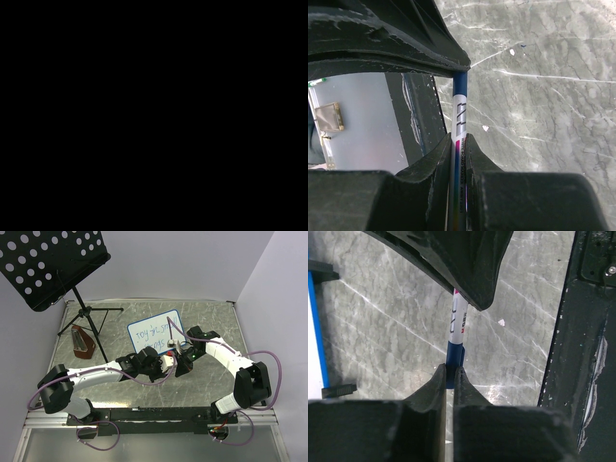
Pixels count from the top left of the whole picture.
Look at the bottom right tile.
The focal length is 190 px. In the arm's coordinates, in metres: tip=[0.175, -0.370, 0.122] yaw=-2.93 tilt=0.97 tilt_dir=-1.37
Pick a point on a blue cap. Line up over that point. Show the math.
Blue cap: at (455, 351)
Spot straight below the gripper: (455, 367)
Offset right in the picture ≈ 0.001 m
Offset up in the picture ≈ 0.013 m
Picture right, in the arm's axes = (cos(yaw), sin(yaw)) = (cos(-2.93), sin(-2.93)) = (-0.978, -0.210)
Picture up, in the arm's axes = (-sin(yaw), cos(yaw)) = (0.210, -0.978)
Move = offset right · picture right + offset up · picture up = 0.001 · (-0.978, -0.210) + 0.013 · (0.210, -0.978) = (0.002, -0.013) m
Target = tip + move = (0.175, -0.370) + (0.002, -0.013) = (0.177, -0.383) m
Length of the move = √(0.002² + (-0.013)²) = 0.013 m
Lined up before the move (within 0.02 m)? 0.013 < 0.02, so yes
